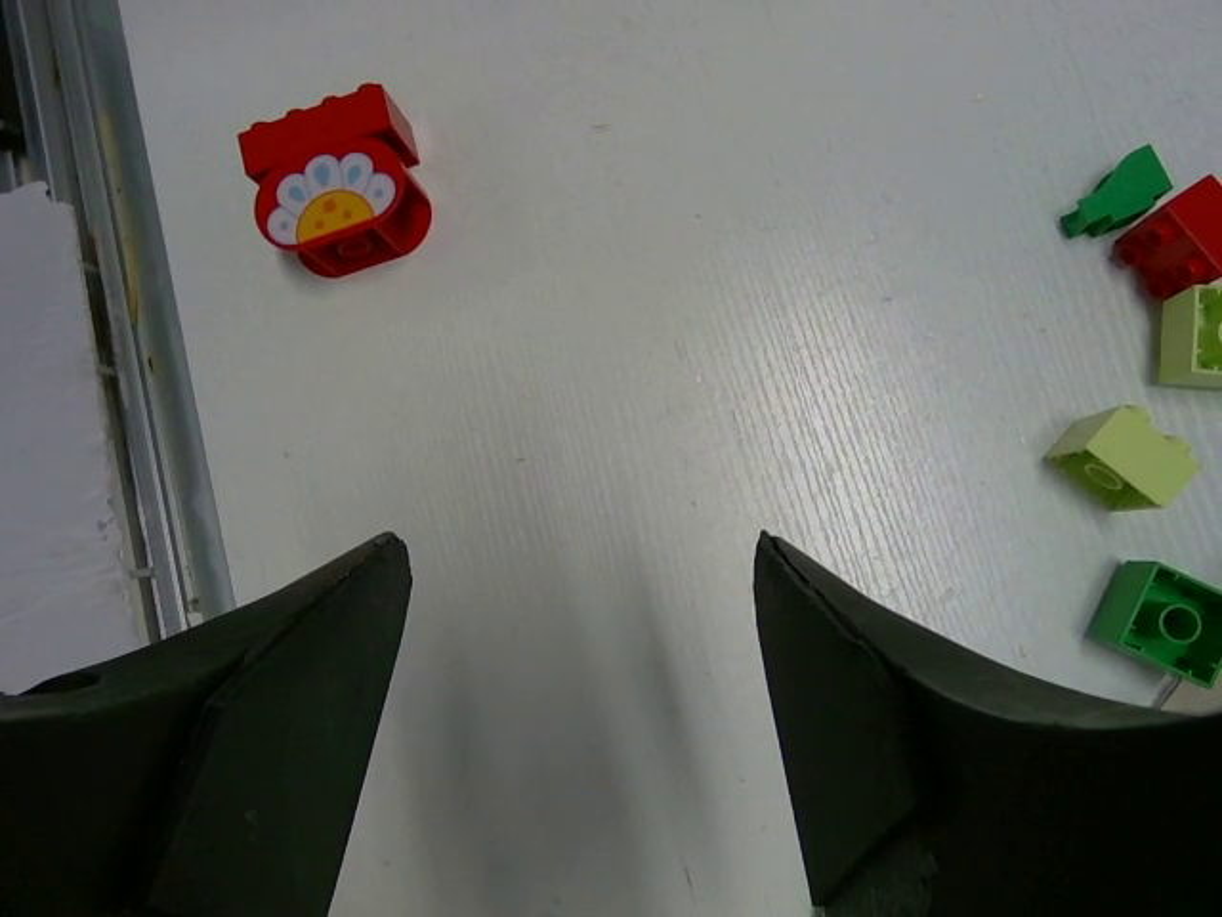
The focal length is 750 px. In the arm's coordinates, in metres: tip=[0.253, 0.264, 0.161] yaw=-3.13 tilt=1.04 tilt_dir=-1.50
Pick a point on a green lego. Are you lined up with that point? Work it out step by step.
Green lego: pixel (1135, 467)
Spot straight below the gripper: (634, 566)
Error right in the picture ≈ 0.169 m
Error up in the picture ≈ 0.032 m
Picture right, in the arm's axes = (cos(yaw), sin(yaw)) = (cos(-3.13), sin(-3.13)) = (-1.000, -0.012)
Picture up, in the arm's axes = (-sin(yaw), cos(yaw)) = (0.012, -1.000)
Move = error right * picture right + error up * picture up = 0.169 * (-1.000, -0.012) + 0.032 * (0.012, -1.000) = (-0.169, -0.034) m
Goal = tip + move = (0.253, 0.264) + (-0.169, -0.034) = (0.084, 0.230) m
Length of the move = sqrt((-0.169)^2 + (-0.034)^2) = 0.172 m
Lined up (within 0.02 m)? 0.172 >= 0.02, so no
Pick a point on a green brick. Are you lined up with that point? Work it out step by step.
Green brick: pixel (1159, 616)
Spot straight below the gripper: (634, 566)
Error right in the picture ≈ 0.179 m
Error up in the picture ≈ -0.017 m
Picture right, in the arm's axes = (cos(yaw), sin(yaw)) = (cos(-3.13), sin(-3.13)) = (-1.000, -0.012)
Picture up, in the arm's axes = (-sin(yaw), cos(yaw)) = (0.012, -1.000)
Move = error right * picture right + error up * picture up = 0.179 * (-1.000, -0.012) + (-0.017) * (0.012, -1.000) = (-0.179, 0.015) m
Goal = tip + move = (0.253, 0.264) + (-0.179, 0.015) = (0.074, 0.279) m
Length of the move = sqrt((-0.179)^2 + 0.015^2) = 0.180 m
Lined up (within 0.02 m)? 0.180 >= 0.02, so no
